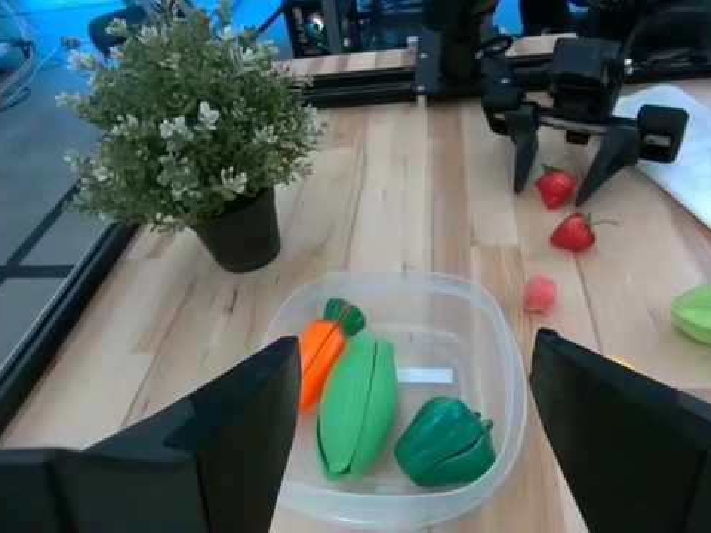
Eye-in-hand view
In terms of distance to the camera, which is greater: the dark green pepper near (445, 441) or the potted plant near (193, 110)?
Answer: The potted plant
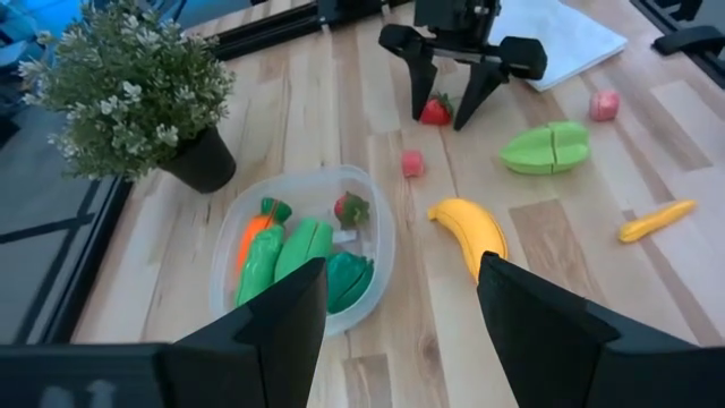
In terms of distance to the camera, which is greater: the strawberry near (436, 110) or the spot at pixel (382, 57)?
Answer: The spot at pixel (382, 57)
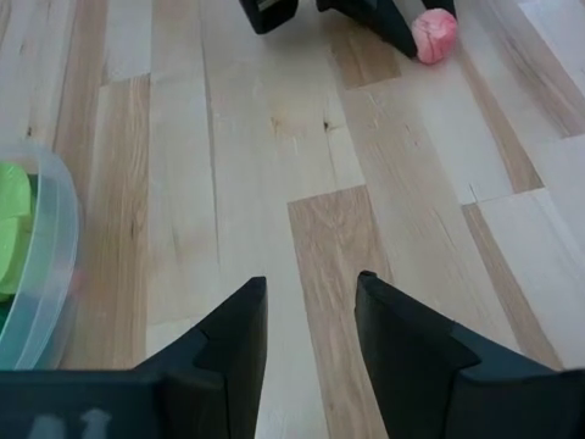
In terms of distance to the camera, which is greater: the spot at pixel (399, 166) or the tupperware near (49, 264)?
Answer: The spot at pixel (399, 166)
